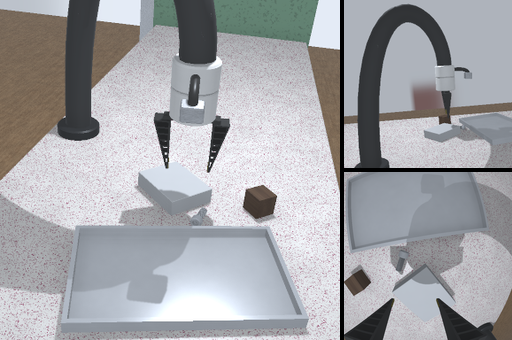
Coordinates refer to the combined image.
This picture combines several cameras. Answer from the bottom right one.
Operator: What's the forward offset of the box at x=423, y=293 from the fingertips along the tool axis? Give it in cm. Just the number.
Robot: 3.9
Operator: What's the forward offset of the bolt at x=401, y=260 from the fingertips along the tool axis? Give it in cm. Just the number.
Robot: 5.2
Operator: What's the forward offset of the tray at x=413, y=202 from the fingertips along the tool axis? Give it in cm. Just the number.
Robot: 5.8
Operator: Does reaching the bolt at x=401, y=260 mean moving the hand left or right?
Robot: left
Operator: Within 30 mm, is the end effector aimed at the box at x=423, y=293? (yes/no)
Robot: yes
